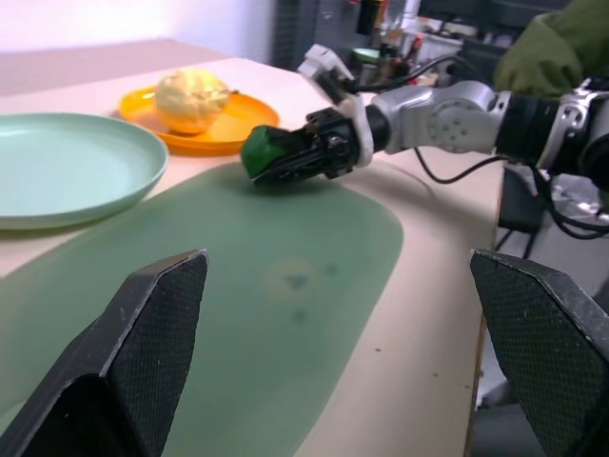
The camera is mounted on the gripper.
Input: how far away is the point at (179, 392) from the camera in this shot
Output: approximately 3.1 inches
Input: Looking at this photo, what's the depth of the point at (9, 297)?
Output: approximately 8.6 inches
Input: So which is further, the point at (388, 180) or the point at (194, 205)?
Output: the point at (388, 180)
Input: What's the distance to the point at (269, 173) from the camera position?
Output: approximately 13.7 inches
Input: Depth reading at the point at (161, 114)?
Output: approximately 16.3 inches
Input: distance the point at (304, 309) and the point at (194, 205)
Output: approximately 5.7 inches
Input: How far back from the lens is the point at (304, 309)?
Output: approximately 9.9 inches
